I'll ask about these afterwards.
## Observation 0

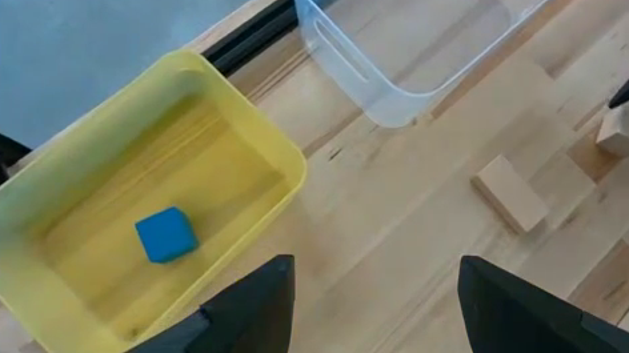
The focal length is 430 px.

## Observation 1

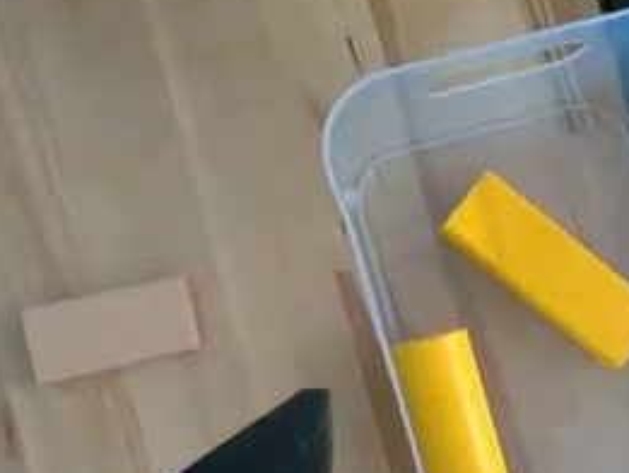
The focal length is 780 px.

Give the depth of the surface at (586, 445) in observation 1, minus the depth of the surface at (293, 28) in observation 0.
-68 mm
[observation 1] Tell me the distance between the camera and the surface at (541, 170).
approx. 324 mm
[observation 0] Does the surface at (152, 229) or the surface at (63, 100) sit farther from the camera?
the surface at (63, 100)
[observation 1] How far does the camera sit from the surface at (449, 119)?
approx. 327 mm
